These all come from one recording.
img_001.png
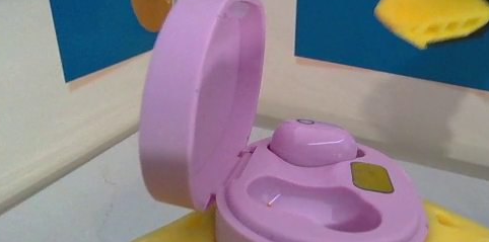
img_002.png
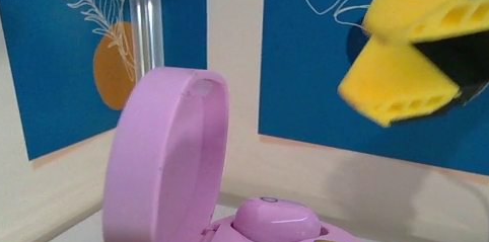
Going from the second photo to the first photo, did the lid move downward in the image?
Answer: no
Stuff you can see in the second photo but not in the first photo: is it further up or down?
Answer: up
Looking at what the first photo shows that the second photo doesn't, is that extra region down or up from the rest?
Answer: down
